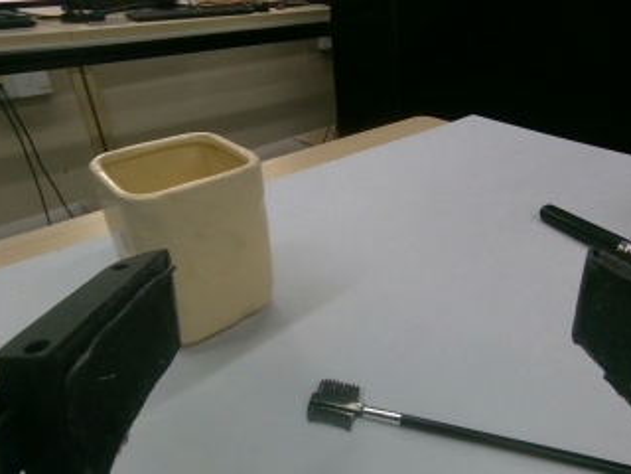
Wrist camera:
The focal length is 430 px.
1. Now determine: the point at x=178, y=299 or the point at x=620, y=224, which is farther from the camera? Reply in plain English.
Checking the point at x=178, y=299 against the point at x=620, y=224, the farther from the camera turns out to be the point at x=620, y=224.
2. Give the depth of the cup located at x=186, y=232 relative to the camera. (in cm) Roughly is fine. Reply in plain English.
From where the picture was taken, the cup located at x=186, y=232 is about 23 cm away.
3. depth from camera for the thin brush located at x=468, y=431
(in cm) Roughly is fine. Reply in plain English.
In this image, the depth of the thin brush located at x=468, y=431 is roughly 21 cm.
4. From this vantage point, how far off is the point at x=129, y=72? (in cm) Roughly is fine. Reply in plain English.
The point at x=129, y=72 sits 135 cm from the camera.
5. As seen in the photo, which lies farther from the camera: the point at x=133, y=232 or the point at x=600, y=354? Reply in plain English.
Comparing the point at x=600, y=354 and the point at x=133, y=232, the more distant object is the point at x=133, y=232.
